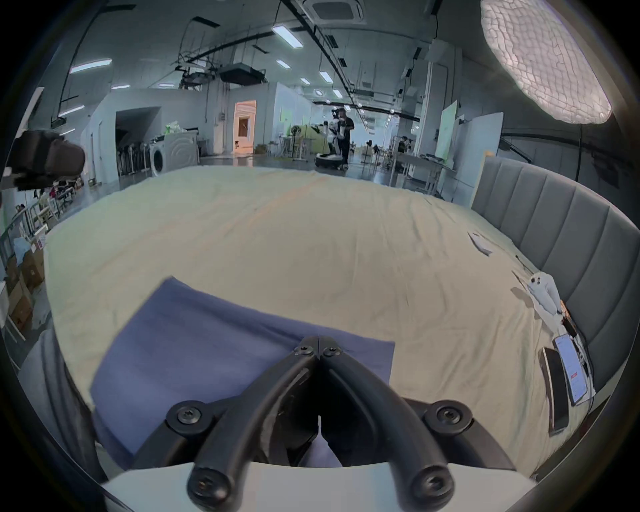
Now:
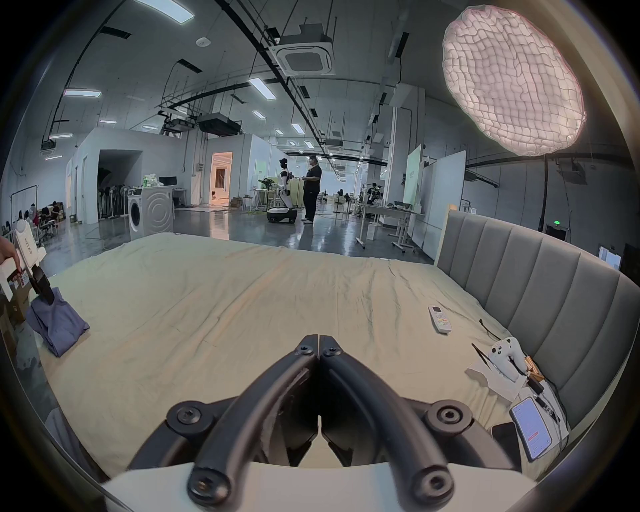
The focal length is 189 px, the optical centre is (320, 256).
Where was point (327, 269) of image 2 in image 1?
[364, 188]
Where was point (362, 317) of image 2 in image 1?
[406, 223]
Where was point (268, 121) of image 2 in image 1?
[293, 71]
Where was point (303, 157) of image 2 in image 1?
[330, 106]
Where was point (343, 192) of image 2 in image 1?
[372, 143]
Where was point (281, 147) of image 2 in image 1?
[307, 96]
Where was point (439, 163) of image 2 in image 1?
[474, 122]
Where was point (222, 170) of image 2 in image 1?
[245, 120]
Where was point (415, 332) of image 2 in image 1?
[459, 245]
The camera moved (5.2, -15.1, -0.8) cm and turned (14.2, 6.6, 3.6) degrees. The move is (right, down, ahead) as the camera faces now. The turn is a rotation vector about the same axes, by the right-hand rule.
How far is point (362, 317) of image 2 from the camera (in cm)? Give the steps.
Same point in image 1: (406, 223)
Lens distortion: too large to triangulate
Depth by eye ≈ 50.7 cm
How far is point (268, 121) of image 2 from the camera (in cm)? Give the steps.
Same point in image 1: (293, 71)
Lens distortion: too large to triangulate
Depth by eye ≈ 613.4 cm
